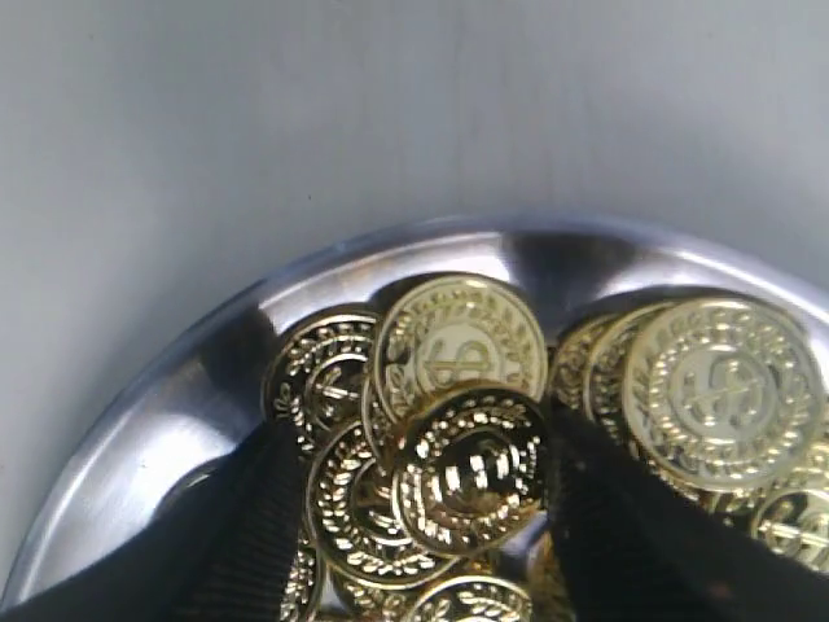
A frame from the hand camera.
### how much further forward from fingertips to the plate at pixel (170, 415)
Roughly 1.0 centimetres.

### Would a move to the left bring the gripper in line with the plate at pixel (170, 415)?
Yes

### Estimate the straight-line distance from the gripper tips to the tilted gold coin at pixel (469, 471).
Approximately 1.0 centimetres.

